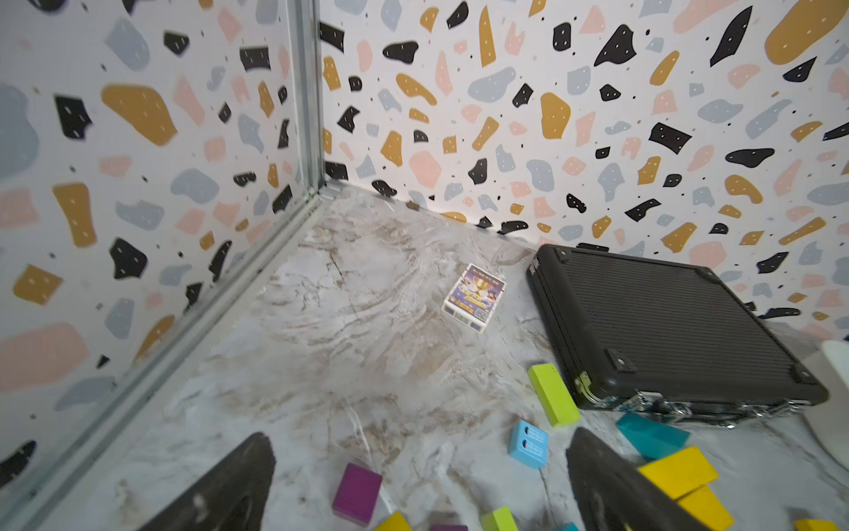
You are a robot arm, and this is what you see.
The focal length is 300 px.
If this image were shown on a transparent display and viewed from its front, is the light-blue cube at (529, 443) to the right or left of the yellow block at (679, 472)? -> Left
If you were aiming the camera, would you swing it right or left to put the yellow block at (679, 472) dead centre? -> Right
